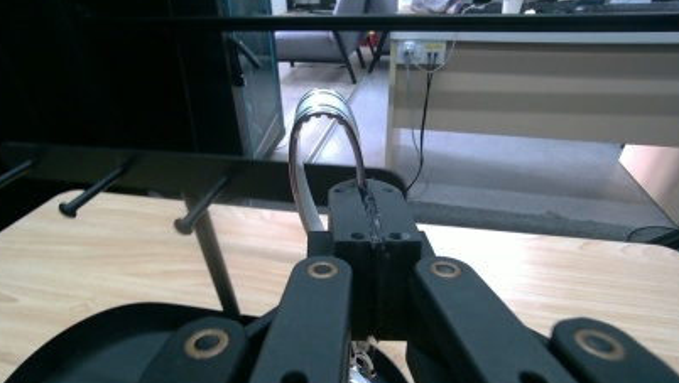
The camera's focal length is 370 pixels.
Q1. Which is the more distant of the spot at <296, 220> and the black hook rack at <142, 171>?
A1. the spot at <296, 220>

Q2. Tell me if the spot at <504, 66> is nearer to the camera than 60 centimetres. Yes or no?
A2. no

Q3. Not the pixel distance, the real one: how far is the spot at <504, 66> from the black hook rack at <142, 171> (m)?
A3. approximately 1.402 metres

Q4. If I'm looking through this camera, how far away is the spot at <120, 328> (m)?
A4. approximately 0.317 metres

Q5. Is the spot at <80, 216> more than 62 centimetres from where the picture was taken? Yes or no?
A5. no

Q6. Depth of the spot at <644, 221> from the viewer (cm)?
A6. approximately 151.8 centimetres

